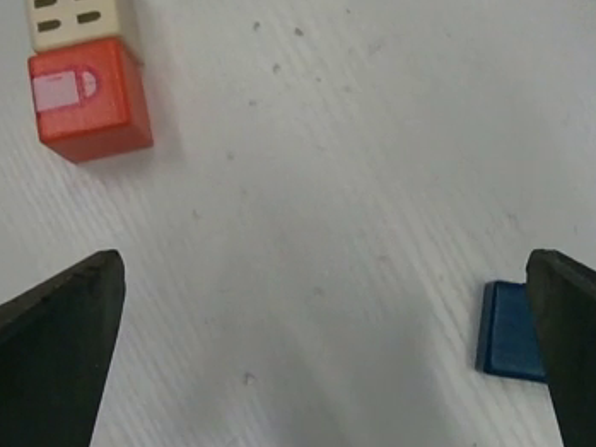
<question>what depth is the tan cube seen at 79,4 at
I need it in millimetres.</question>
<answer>214 mm</answer>
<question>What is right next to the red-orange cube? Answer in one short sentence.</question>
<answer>A cream-coloured block with dark slots is right next to it.</answer>
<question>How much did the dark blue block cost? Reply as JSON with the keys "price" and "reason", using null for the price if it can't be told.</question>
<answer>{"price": null, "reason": "The photo does not show what the block cost."}</answer>
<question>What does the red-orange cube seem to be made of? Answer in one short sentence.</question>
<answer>It looks like it is made of smooth, shiny plastic.</answer>
